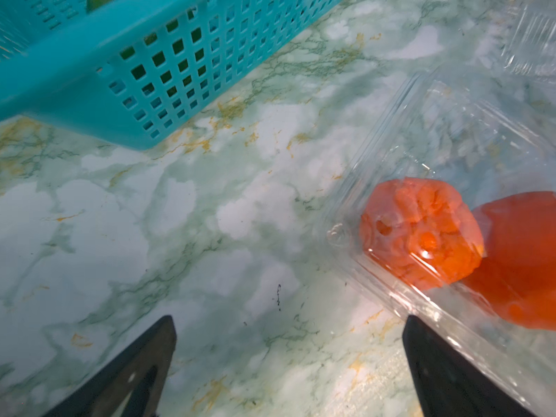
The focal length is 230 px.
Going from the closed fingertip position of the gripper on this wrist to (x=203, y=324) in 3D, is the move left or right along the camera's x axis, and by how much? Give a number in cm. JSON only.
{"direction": "left", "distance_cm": 5.0}

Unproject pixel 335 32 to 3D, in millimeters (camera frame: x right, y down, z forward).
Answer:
(54, -156, 211)

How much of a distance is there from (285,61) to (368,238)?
0.157 meters

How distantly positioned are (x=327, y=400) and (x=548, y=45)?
15.06 inches

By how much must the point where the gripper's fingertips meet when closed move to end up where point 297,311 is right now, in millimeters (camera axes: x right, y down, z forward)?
(10, 18, 59)

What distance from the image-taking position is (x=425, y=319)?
0.162m

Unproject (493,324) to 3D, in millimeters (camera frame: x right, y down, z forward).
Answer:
(152, 76, 164)

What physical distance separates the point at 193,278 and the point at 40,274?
0.093 meters

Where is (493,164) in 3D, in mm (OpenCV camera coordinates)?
(185, -35, 193)

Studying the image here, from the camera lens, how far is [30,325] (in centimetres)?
14.6

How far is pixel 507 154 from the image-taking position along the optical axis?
0.196 metres

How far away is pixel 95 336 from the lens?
14.7cm

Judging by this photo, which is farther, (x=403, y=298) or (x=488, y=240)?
(x=403, y=298)

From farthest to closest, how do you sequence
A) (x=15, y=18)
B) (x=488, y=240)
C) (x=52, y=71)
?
1. (x=15, y=18)
2. (x=488, y=240)
3. (x=52, y=71)

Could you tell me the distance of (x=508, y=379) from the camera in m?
0.156

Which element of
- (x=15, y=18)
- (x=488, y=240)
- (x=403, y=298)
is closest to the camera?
(x=488, y=240)

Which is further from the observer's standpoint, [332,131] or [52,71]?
[332,131]

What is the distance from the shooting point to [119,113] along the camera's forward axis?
117mm

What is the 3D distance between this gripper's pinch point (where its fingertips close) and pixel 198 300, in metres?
0.079

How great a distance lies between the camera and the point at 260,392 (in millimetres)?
146

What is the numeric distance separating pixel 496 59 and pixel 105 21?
321 millimetres

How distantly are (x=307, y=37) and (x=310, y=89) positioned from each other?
0.054m

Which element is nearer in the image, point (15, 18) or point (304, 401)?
point (304, 401)

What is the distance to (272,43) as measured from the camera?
178 mm

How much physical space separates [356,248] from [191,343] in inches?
4.83

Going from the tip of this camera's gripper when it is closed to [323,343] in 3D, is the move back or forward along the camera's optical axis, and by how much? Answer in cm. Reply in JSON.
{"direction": "forward", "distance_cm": 5.6}

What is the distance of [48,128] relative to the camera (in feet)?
0.562
